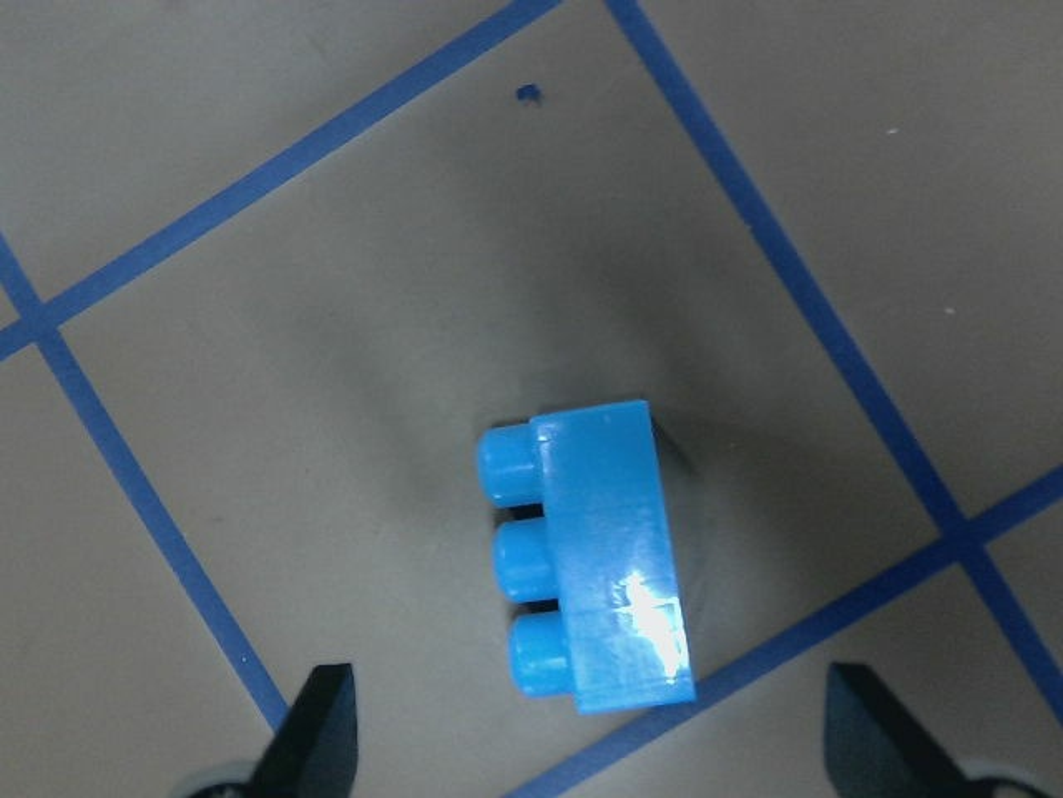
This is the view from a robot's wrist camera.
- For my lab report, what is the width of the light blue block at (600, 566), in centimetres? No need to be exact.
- 6 centimetres, roughly.
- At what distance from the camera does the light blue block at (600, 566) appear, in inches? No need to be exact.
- It's 9 inches away.
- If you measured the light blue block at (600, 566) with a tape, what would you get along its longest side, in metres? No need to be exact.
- I'd put the light blue block at (600, 566) at 0.09 metres.
